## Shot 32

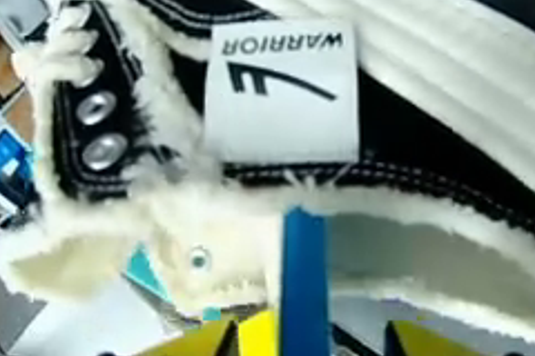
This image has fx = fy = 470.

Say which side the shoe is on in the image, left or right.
Right
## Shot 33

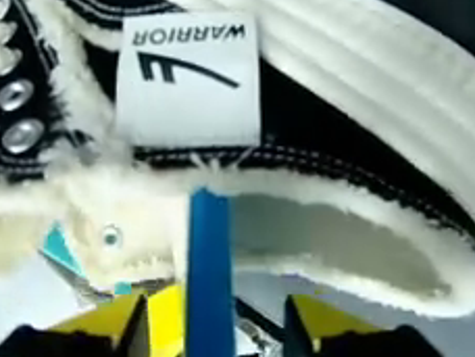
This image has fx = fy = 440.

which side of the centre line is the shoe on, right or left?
Right
